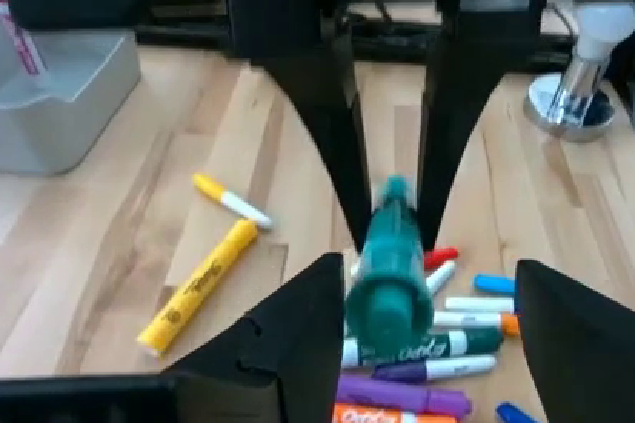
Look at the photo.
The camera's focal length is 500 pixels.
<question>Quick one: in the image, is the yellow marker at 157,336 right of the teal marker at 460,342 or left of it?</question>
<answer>left</answer>
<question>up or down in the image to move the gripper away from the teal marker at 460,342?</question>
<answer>up</answer>
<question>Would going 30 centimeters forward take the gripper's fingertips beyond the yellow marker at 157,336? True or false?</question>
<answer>True</answer>
